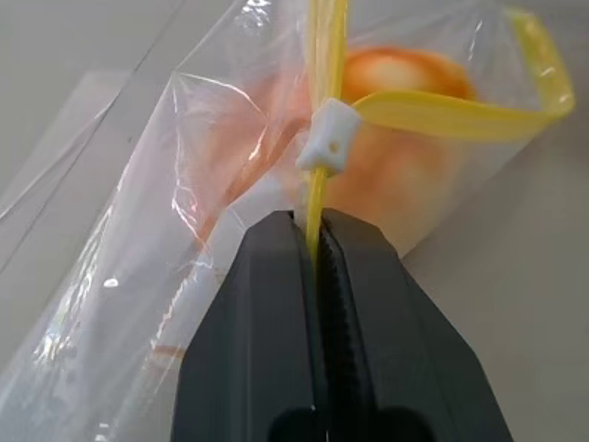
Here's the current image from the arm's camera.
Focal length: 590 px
Give the depth of the surface at column 187, row 399 relative to the camera. (in cm)
6.4
Report the depth value at the surface at column 14, row 267. (in cm)
23.6
Measure how much further back the surface at column 92, row 86 is relative to the surface at column 30, row 321. (in cm)
8.7
Could you estimate how far the surface at column 367, row 251 is from the camera? (in cm)
7.9
What depth does the camera see the surface at column 31, row 242 at? (in cm)
24.3
